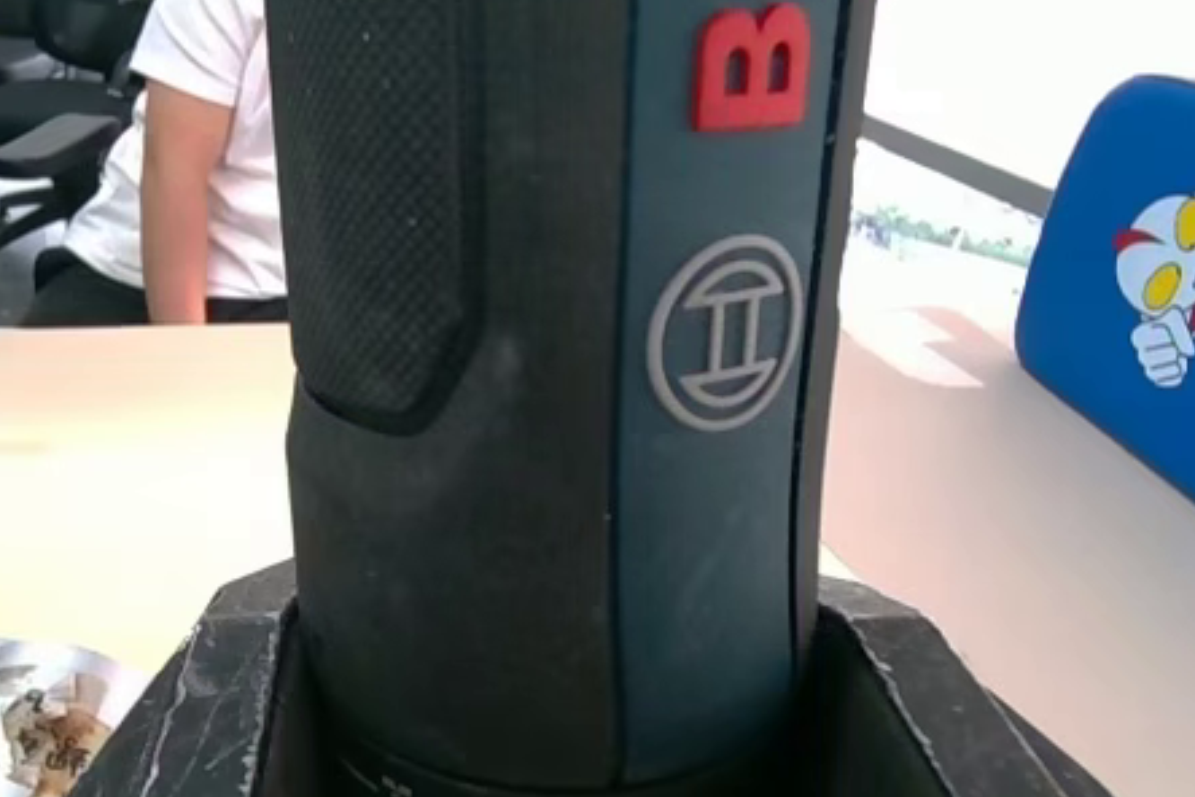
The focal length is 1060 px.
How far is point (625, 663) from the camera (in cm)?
6.4
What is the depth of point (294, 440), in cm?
7.0
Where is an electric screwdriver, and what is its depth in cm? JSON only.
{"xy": [569, 52], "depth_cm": 5.4}
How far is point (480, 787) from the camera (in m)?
0.069
